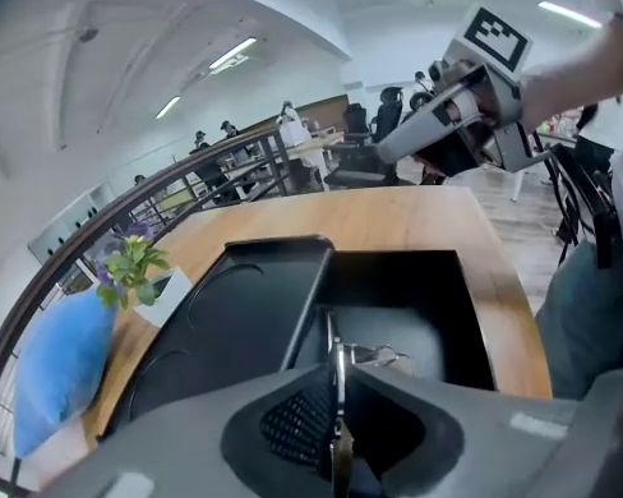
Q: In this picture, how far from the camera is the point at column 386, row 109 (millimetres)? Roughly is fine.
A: 1438
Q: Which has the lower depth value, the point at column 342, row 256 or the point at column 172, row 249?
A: point at column 342, row 256
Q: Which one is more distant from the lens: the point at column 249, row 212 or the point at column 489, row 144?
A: point at column 249, row 212
